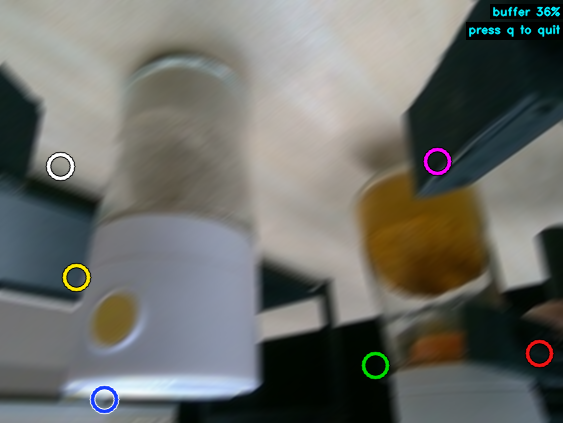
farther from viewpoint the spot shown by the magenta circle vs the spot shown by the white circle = The spot shown by the white circle.
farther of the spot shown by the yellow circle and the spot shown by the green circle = The spot shown by the green circle.
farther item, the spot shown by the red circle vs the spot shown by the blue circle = The spot shown by the blue circle.
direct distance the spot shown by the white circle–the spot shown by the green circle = 1336 mm.
